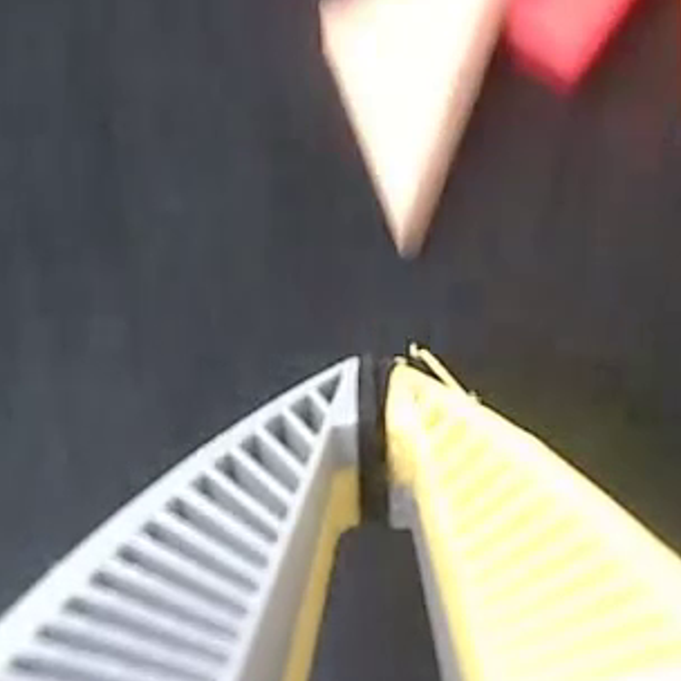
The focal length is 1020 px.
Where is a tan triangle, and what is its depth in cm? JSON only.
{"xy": [420, 57], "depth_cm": 15.9}
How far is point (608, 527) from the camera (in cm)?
9.9
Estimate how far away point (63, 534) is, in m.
0.15
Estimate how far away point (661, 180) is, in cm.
16.1
